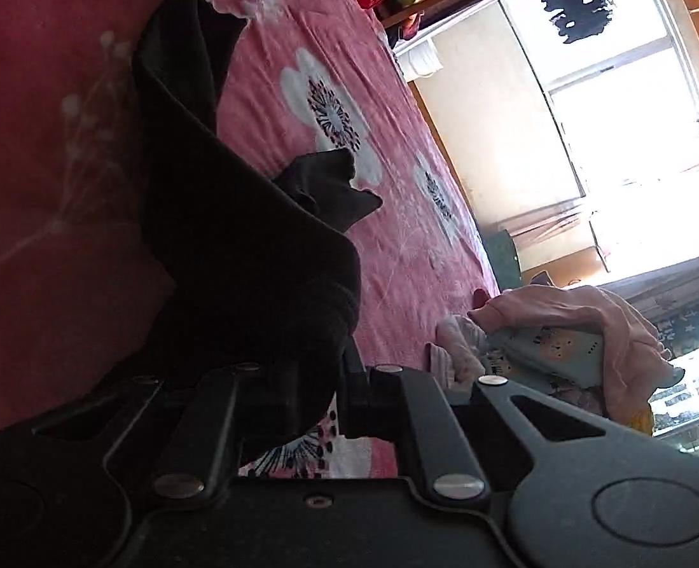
> Which lies at a shorter distance from the camera: pixel 346,20 or pixel 107,446?
A: pixel 346,20 B: pixel 107,446
B
> Do you think pixel 14,315 or the pink flowered bed seen at 355,56 is closer to the camera?
A: pixel 14,315 B: the pink flowered bed seen at 355,56
A
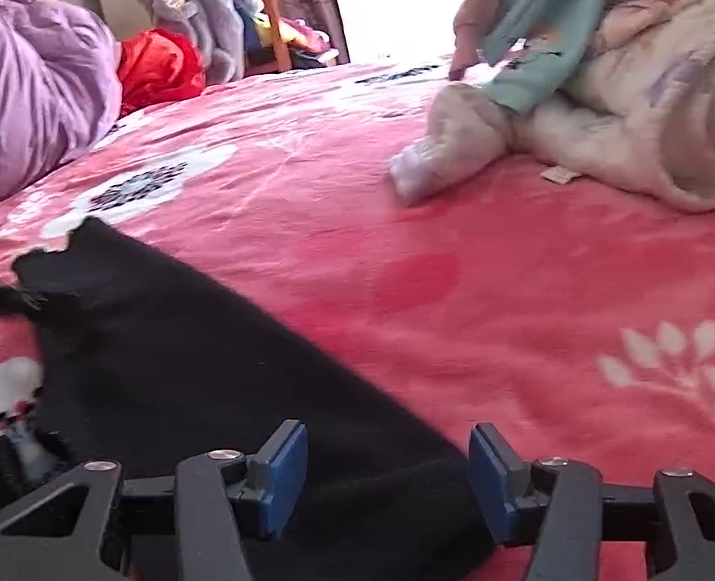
> Which lies at a shorter distance from the camera: pixel 251,115 or pixel 81,430?
A: pixel 81,430 B: pixel 251,115
A
> Do you think pixel 303,90 or pixel 54,199 is closer to the camera?
A: pixel 303,90 B: pixel 54,199
B
